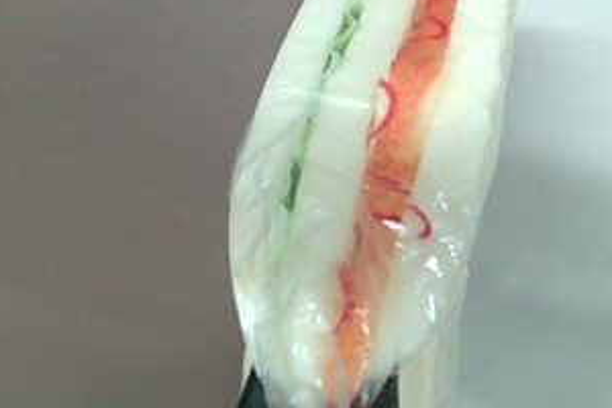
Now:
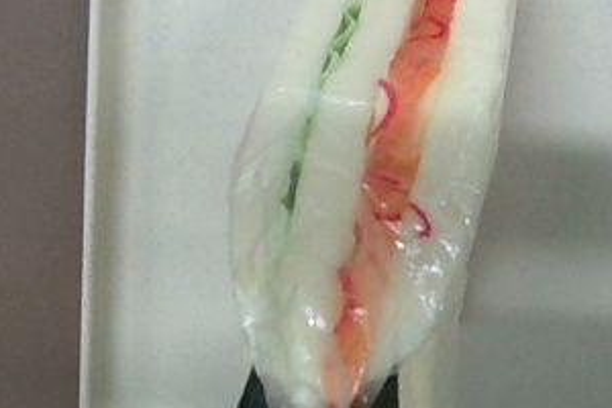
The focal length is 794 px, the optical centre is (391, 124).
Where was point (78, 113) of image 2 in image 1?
hidden
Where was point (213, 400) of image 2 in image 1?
hidden
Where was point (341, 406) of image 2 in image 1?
moved
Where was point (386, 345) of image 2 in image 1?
moved
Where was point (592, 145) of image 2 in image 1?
out of view
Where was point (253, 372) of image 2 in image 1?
on the gripper
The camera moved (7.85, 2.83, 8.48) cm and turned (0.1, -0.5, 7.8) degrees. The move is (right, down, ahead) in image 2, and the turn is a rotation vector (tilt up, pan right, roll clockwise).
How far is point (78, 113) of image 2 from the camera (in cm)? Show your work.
In image 1: hidden, so can't triangulate
Estimated depth ≈ 25.4 cm
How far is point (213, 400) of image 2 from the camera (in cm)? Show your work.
In image 1: hidden, so can't triangulate
Estimated depth ≈ 26.1 cm
